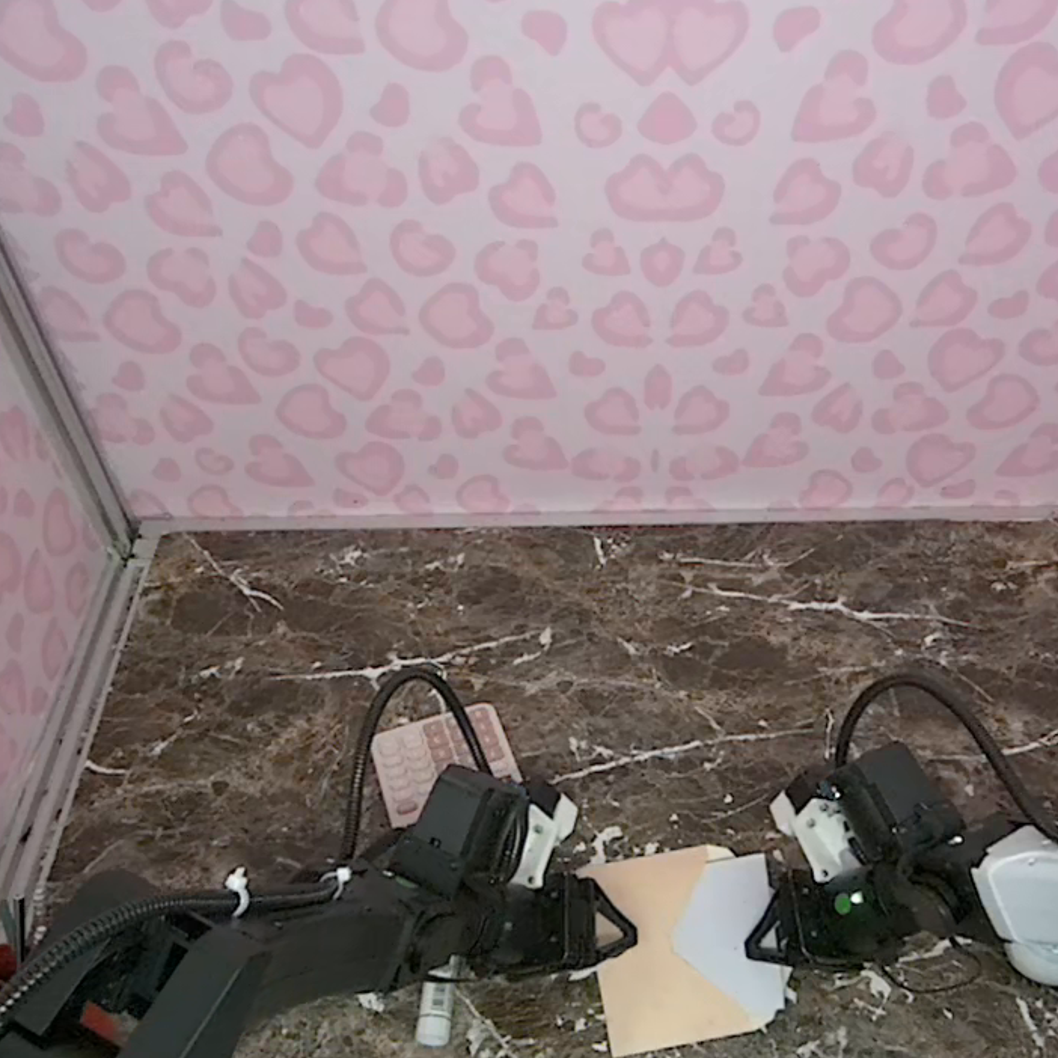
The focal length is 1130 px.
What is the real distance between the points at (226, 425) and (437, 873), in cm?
62.8
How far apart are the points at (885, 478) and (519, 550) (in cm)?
41.0
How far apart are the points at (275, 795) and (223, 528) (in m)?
0.36
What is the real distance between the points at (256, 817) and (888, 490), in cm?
74.3
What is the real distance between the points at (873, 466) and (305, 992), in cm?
85.6
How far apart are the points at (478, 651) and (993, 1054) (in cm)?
57.9
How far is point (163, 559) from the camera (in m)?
1.21
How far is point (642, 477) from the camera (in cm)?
123.1
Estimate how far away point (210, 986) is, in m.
0.48
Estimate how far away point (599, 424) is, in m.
1.18
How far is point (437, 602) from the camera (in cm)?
116.9
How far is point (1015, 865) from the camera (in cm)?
65.1
